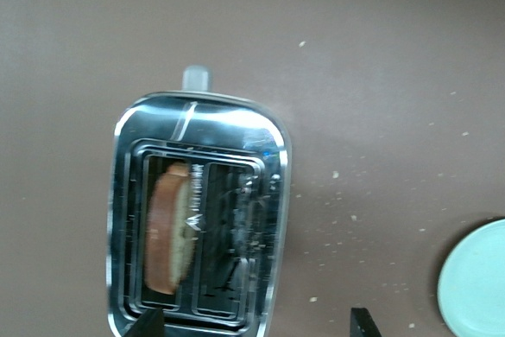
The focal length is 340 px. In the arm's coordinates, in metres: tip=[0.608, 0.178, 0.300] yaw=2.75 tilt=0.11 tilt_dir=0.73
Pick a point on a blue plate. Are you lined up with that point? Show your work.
Blue plate: at (495, 277)
Spot straight below the gripper: (274, 234)
Offset right in the image ≈ 0.302 m
Offset up in the image ≈ -0.124 m
Image right, in the arm's axes = (cos(yaw), sin(yaw)) = (cos(2.75), sin(2.75)) = (-0.924, 0.382)
Image up, in the arm's axes = (-sin(yaw), cos(yaw)) = (-0.382, -0.924)
Move = offset right × image right + offset up × image up = 0.302 × (-0.924, 0.382) + (-0.124) × (-0.382, -0.924) = (-0.232, 0.230) m
New position = tip + move = (0.608, 0.178) + (-0.232, 0.230) = (0.376, 0.408) m
Length of the move = √((-0.232)² + 0.230²) = 0.327 m
Lined up (within 0.02 m)? 0.327 ≥ 0.02, so no
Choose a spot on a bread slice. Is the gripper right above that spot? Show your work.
Bread slice: at (169, 238)
Spot straight below the gripper: (274, 234)
Offset right in the image ≈ -0.076 m
Offset up in the image ≈ 0.012 m
Image right, in the arm's axes = (cos(yaw), sin(yaw)) = (cos(2.75), sin(2.75)) = (-0.924, 0.382)
Image up, in the arm's axes = (-sin(yaw), cos(yaw)) = (-0.382, -0.924)
Move = offset right × image right + offset up × image up = -0.076 × (-0.924, 0.382) + 0.012 × (-0.382, -0.924) = (0.066, -0.040) m
New position = tip + move = (0.608, 0.178) + (0.066, -0.040) = (0.674, 0.138) m
Length of the move = √(0.066² + (-0.040)²) = 0.077 m
Lined up (within 0.02 m)? 0.077 ≥ 0.02, so no
